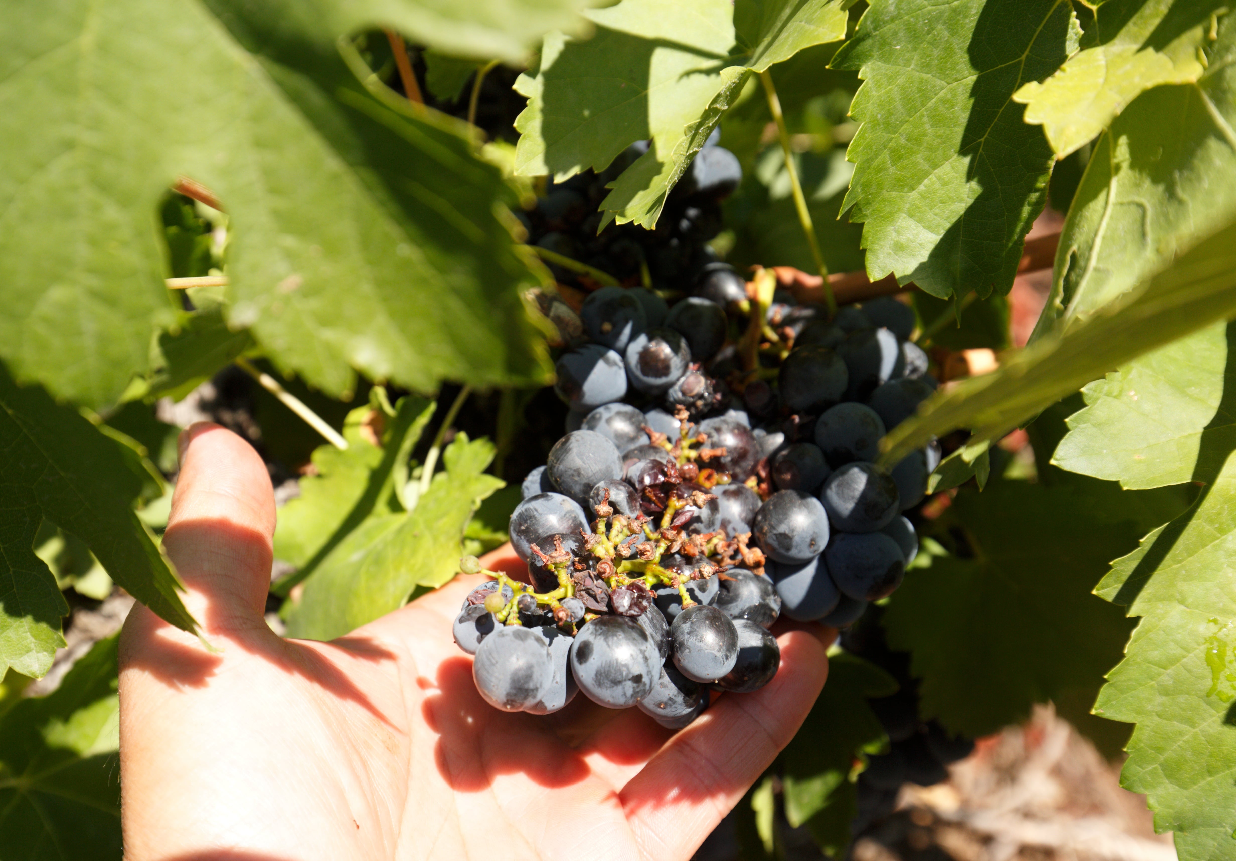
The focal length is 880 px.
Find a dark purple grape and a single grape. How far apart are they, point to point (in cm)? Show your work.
Dark purple grape: pixel (544, 520), depth ≈ 17.4 cm
Single grape: pixel (614, 662), depth ≈ 16.2 cm
Difference across the image ≈ 2.9 cm
Depth difference = 17.4 − 16.2 = 1.2 cm
Distance = √(difference across the image² + depth difference²) = √(2.9² + 1.2²) = 3.1 cm
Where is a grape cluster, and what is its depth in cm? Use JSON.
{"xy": [697, 473], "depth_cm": 18.5}
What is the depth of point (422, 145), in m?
0.109
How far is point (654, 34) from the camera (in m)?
0.181
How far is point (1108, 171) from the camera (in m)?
0.147
